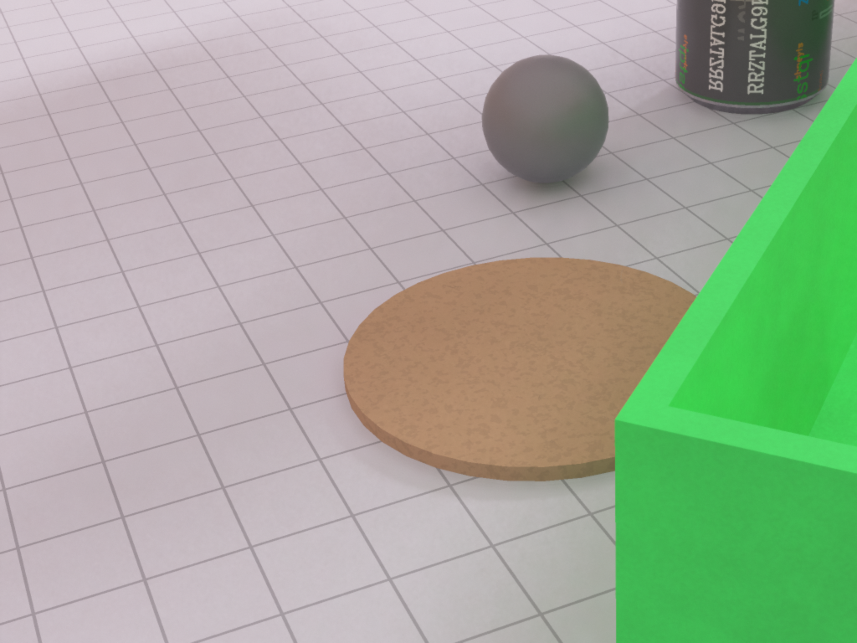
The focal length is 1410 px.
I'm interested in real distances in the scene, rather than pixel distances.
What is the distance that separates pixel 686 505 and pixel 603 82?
33.2cm

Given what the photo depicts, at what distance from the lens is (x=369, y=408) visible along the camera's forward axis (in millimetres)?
339

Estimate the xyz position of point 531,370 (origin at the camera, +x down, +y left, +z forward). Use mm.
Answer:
(12, -25, 348)

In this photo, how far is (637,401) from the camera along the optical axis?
0.209 meters

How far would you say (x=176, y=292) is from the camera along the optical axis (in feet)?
1.325

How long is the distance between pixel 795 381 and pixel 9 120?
343 millimetres

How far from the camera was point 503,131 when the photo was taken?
429 millimetres

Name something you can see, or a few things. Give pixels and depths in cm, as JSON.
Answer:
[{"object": "coaster", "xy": [510, 365], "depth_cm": 35.1}]

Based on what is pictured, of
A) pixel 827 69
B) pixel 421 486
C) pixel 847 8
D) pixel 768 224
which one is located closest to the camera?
pixel 768 224

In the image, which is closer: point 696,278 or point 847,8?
point 696,278

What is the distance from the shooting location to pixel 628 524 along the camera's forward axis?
21.4 cm

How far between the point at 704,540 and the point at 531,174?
24.0cm

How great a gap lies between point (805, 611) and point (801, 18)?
30.1 centimetres

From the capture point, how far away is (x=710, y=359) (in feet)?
0.738

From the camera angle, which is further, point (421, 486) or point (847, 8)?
point (847, 8)

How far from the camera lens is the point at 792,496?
7.78 inches

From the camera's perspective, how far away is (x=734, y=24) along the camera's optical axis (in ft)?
1.525

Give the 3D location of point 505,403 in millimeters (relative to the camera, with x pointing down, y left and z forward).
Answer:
(20, -18, 337)
